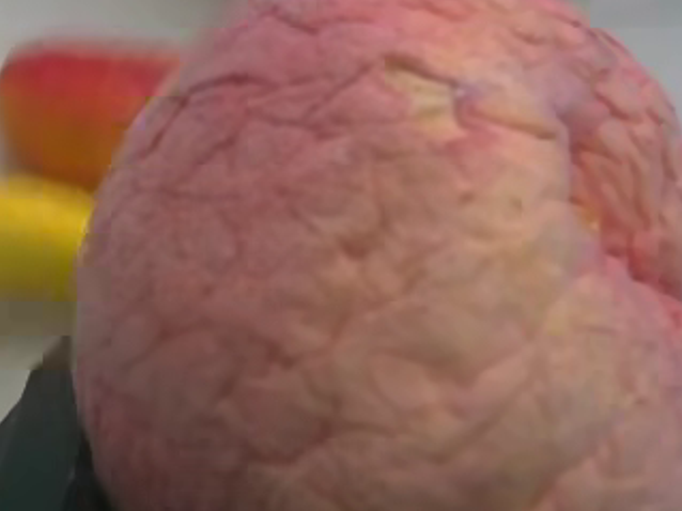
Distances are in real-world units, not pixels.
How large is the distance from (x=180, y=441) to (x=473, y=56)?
35mm

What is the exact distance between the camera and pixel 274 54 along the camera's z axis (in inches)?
2.52

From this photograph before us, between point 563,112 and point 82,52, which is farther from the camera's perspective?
point 82,52

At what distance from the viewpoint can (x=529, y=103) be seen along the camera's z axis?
0.208 feet

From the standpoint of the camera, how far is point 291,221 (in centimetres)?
5.7

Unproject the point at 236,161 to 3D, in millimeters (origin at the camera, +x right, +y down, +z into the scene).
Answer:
(-8, -7, 61)

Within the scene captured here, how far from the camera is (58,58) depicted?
21.9 centimetres

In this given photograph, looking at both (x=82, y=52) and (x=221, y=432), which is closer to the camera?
(x=221, y=432)

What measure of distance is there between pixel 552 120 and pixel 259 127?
22 mm

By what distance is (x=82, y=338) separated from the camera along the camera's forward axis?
0.217 feet

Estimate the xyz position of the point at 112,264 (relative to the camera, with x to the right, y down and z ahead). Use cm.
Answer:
(-1.8, 0.1, 6.4)

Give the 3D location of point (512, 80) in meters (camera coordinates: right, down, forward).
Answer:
(0.012, -0.013, 0.064)

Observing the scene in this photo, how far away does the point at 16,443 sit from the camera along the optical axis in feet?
0.216

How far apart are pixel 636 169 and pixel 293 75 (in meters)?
0.028

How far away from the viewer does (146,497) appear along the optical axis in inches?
2.38

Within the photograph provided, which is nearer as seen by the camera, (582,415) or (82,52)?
(582,415)

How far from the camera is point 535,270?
0.189 feet

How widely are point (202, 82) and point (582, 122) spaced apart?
29mm

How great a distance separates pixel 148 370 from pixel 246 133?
0.019 metres

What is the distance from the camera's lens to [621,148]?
6.8 cm
